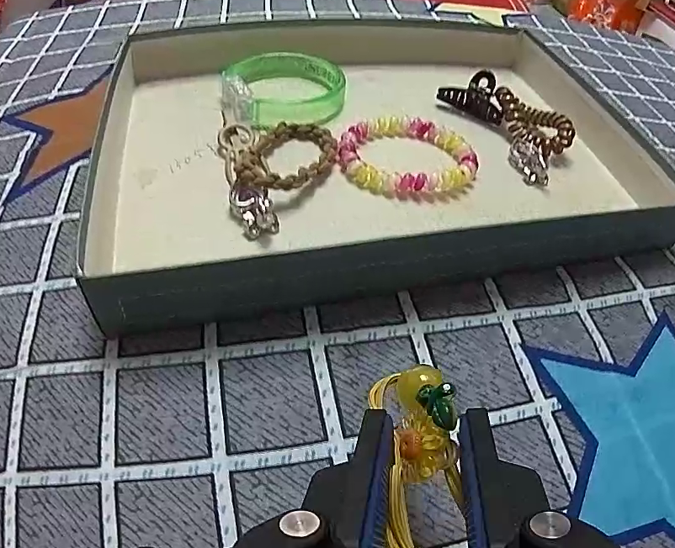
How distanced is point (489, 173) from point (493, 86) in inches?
2.90

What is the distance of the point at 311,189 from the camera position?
9.65 inches

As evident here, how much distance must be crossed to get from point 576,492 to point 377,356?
88 millimetres

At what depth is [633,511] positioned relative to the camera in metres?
0.150

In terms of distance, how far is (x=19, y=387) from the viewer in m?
0.169

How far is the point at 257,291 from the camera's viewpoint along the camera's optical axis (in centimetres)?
18.7

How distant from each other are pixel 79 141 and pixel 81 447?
0.186 meters

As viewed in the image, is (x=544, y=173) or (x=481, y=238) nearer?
(x=481, y=238)

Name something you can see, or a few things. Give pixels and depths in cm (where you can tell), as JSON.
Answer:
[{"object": "yellow beaded charm", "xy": [422, 403], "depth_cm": 12.6}, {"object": "tray", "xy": [337, 275], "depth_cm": 19.1}, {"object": "grid-patterned cloth", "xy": [0, 432], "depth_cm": 15.6}, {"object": "green bangle", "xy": [287, 86]}]

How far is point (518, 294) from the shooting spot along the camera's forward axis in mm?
216

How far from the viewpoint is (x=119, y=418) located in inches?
6.54

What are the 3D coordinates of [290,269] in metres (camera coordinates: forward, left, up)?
(0.182, 0.016, 0.002)

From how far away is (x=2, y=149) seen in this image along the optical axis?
26.5 cm

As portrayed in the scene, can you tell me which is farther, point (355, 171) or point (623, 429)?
point (355, 171)

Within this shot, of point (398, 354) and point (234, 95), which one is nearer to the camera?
point (398, 354)

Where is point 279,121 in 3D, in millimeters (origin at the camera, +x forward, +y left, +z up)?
(273, 33, 82)

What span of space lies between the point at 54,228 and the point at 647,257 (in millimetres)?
300

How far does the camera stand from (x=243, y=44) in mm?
316
